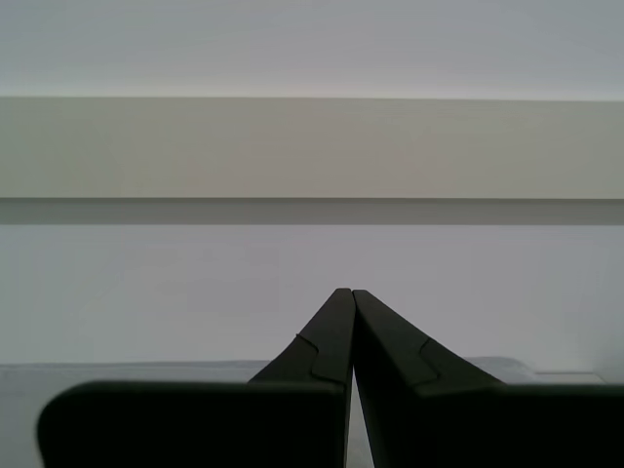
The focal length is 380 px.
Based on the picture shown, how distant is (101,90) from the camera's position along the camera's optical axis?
16.68 inches

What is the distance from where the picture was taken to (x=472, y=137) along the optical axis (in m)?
0.432

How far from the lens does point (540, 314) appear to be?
57.2 cm

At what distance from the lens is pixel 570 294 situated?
0.562 metres

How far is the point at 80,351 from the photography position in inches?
22.65

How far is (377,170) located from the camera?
44.3 cm

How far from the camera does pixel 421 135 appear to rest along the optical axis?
0.427 metres

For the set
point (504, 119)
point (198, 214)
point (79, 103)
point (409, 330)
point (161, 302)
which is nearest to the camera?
point (409, 330)

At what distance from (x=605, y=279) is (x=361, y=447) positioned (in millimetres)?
429

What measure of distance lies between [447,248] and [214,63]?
378mm

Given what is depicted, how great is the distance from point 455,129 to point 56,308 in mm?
593

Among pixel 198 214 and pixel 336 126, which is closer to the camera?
pixel 336 126

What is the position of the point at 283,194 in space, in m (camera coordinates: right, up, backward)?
(-0.042, 0.050, -0.449)

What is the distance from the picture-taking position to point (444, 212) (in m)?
0.509

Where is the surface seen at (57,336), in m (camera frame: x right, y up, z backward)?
(-0.392, -0.150, -0.563)

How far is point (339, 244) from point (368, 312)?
1.422 ft

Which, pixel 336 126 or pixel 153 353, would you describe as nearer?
pixel 336 126

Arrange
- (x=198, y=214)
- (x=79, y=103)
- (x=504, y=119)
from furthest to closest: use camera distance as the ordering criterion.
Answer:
(x=198, y=214)
(x=504, y=119)
(x=79, y=103)

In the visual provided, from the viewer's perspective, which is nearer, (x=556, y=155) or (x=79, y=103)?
(x=79, y=103)

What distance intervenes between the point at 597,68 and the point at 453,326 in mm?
378

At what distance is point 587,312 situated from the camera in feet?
1.880

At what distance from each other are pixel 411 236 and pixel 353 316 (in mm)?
451

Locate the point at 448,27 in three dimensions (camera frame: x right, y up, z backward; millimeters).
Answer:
(143, 231, -416)
